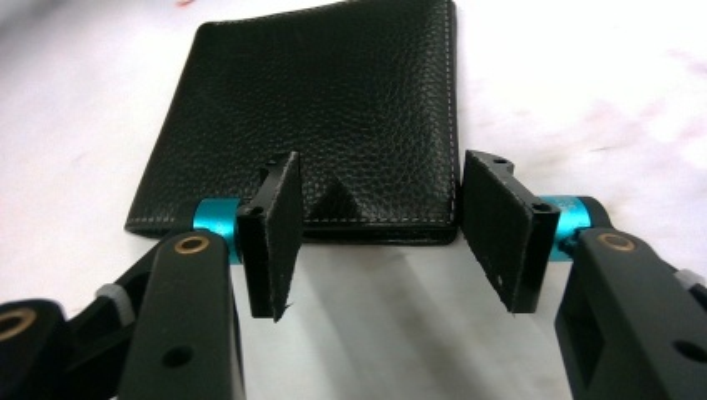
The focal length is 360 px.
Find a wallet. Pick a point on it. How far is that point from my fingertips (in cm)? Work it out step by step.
Where the fingertips would meet: pixel (381, 220), depth ≈ 11.2 cm
Wallet: pixel (320, 82), depth ≈ 12.9 cm
Forward = object depth - fingertip depth = 12.9 - 11.2 = 1.7 cm
Right of the fingertips ≈ -2.0 cm
Down from the fingertips ≈ -4.8 cm
Straight-line distance = sqrt(forward^2 + right^2 + down^2) = sqrt(1.7^2 + (-2.0)^2 + (-4.8)^2) = 5.5 cm
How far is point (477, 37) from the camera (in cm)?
13.6
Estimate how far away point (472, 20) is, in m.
0.140
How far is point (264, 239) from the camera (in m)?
0.073
